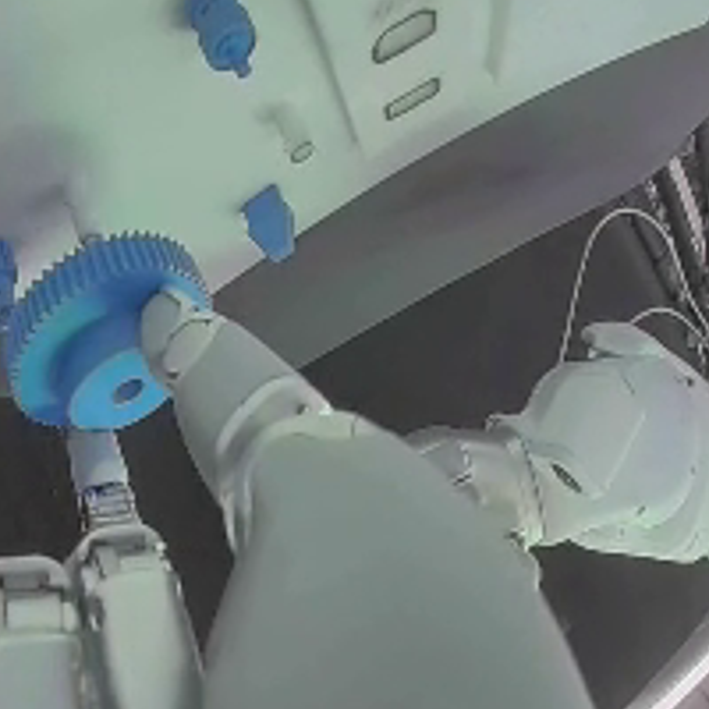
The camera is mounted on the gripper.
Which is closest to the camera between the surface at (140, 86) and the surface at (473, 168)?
surface at (140, 86)
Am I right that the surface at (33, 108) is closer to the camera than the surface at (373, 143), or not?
Yes
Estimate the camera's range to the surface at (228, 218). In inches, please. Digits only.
8.7
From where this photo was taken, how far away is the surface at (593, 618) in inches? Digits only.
43.4
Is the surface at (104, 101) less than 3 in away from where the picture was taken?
No
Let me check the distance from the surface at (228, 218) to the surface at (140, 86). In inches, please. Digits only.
3.9
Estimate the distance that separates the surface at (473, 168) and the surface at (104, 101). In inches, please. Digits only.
9.8
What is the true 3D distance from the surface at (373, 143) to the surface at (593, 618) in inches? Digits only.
48.5
